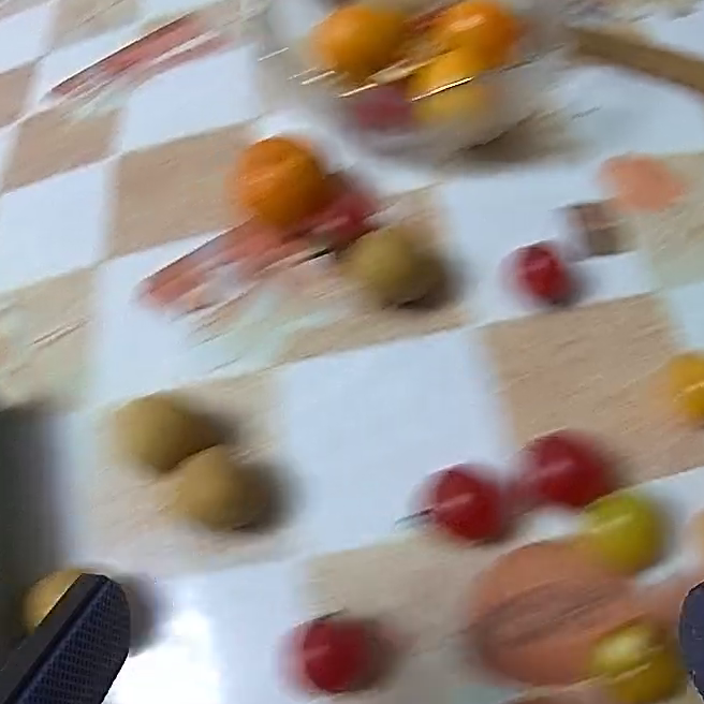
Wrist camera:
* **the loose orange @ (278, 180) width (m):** 0.033
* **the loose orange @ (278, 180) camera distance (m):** 0.213
